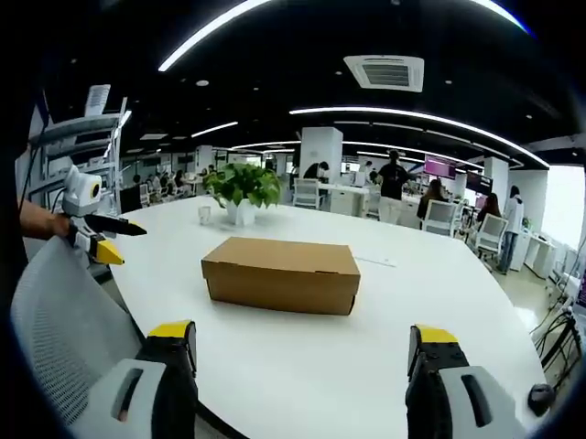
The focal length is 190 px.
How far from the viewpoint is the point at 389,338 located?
11.17 inches

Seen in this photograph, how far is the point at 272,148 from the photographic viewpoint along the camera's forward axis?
5658 mm

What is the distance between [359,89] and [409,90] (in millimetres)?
1084

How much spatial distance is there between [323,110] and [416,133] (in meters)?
3.10

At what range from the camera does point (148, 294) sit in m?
0.33

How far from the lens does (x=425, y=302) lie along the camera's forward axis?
0.38 m

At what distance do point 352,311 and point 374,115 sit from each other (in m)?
5.25

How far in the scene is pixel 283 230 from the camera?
0.86 metres

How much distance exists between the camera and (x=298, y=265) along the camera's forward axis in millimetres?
344

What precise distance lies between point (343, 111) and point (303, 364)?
5.16 meters

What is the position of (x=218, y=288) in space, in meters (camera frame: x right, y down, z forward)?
(-0.166, 0.107, 0.354)

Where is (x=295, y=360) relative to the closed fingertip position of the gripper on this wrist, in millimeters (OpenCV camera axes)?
(-20, 133, 119)

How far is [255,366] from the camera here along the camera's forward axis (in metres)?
0.23

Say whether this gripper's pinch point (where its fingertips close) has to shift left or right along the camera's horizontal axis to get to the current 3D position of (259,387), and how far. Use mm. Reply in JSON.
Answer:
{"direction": "left", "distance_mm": 67}

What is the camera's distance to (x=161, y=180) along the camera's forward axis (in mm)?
4939

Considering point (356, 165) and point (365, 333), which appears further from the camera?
point (356, 165)

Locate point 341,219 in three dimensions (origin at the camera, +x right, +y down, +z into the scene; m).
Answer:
(0.234, -0.095, 1.118)

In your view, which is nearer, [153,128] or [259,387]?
[259,387]

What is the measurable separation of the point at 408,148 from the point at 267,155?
4.58 metres

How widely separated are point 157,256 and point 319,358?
1.924 ft

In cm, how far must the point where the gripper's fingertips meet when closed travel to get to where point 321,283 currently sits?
20.5

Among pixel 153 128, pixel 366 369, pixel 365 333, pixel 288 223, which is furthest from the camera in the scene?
pixel 153 128

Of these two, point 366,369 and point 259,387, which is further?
point 366,369

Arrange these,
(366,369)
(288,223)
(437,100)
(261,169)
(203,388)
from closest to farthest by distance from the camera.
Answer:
1. (203,388)
2. (366,369)
3. (261,169)
4. (288,223)
5. (437,100)

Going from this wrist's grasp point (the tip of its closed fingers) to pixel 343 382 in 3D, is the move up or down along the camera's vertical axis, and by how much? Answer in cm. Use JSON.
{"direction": "down", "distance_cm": 15.0}

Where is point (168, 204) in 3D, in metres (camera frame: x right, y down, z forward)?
(-1.199, -0.278, 1.432)

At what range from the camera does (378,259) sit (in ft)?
2.00
